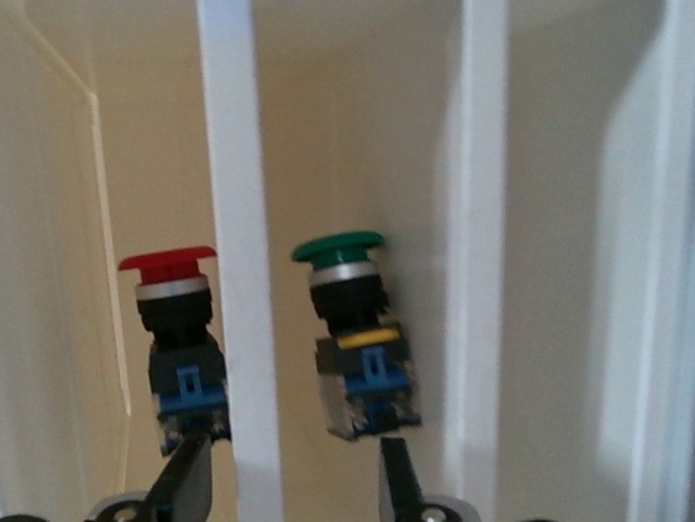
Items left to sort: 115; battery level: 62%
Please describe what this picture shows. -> The picture shows two push-button switches, one with a red cap and one with a green cap, in separate compartments of a pale divided container, with dark gripper fingers at the bottom edge.
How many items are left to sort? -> 115 items
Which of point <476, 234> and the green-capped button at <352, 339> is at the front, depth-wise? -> point <476, 234>
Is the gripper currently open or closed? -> It is open.
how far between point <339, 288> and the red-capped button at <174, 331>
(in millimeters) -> 64
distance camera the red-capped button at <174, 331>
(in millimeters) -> 188
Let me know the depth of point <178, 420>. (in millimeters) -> 182
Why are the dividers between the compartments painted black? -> The dividers are not black; they are white.
